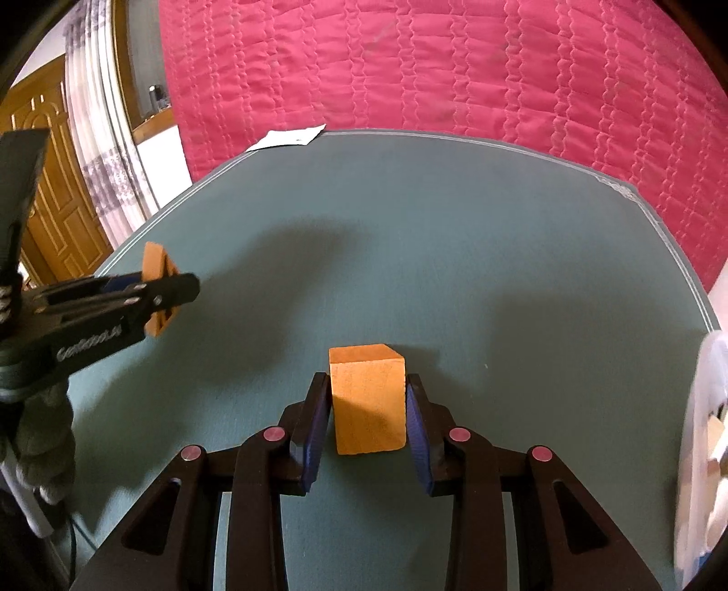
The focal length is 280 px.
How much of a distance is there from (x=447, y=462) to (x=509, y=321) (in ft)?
0.37

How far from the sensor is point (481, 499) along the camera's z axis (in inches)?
1.93

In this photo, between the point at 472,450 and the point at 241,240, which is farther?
the point at 241,240

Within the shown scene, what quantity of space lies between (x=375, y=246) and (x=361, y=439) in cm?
14.4

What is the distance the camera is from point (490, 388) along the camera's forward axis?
0.417 feet

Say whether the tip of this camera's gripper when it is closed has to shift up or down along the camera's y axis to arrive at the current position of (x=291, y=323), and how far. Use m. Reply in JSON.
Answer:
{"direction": "up", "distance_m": 0.028}

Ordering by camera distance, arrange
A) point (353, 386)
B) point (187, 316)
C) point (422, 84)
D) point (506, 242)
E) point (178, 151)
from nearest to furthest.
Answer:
point (353, 386) < point (187, 316) < point (506, 242) < point (422, 84) < point (178, 151)

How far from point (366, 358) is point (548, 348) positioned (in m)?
0.11

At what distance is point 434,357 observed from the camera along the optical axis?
0.14m

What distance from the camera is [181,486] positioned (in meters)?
0.05

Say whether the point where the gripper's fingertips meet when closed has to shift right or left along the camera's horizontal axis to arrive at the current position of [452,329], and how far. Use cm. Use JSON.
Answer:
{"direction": "right", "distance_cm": 4.8}

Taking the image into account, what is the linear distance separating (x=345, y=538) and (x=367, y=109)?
62.2 centimetres

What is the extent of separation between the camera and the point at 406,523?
0.09 m

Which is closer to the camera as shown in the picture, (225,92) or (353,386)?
(353,386)

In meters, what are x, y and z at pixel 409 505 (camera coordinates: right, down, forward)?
(0.019, 0.082, 0.095)

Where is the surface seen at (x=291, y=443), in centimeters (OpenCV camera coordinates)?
(-2.1, 3.9, 7.2)

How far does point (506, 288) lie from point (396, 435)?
121mm

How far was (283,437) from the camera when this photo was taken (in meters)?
0.07

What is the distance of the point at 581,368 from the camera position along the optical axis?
0.12 metres

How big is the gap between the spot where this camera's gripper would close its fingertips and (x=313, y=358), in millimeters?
36

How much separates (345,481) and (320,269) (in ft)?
0.46

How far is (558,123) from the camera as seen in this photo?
344 mm

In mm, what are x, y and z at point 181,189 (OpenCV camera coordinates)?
(-1102, -715, 1324)

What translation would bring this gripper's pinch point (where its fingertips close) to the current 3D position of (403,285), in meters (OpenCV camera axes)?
(0.024, -0.051, 0.050)

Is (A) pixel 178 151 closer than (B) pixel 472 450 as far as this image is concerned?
No

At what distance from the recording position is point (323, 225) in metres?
0.24

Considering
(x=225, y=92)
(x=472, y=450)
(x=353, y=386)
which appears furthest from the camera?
(x=225, y=92)
